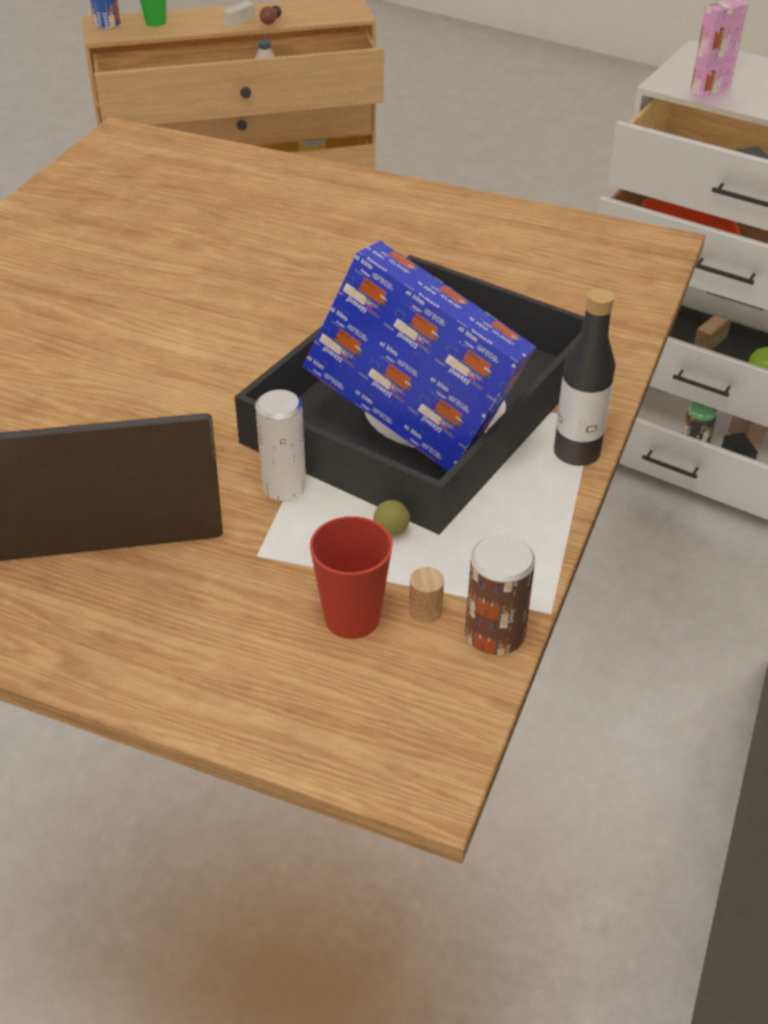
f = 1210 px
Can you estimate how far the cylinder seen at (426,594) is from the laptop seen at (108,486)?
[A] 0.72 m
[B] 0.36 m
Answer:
B
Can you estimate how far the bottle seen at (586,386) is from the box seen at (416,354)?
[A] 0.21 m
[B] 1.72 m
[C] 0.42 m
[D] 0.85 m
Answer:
A
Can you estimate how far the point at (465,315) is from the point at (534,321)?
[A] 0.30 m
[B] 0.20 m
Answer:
A
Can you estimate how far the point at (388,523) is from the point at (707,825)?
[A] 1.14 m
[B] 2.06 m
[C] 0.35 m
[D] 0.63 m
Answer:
A
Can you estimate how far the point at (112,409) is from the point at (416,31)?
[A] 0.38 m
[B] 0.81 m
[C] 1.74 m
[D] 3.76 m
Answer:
D
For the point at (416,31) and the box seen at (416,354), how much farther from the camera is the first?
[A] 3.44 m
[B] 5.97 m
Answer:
A
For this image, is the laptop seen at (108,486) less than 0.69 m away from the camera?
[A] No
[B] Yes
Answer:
A
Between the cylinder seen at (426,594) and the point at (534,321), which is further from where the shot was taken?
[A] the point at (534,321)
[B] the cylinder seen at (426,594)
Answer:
A
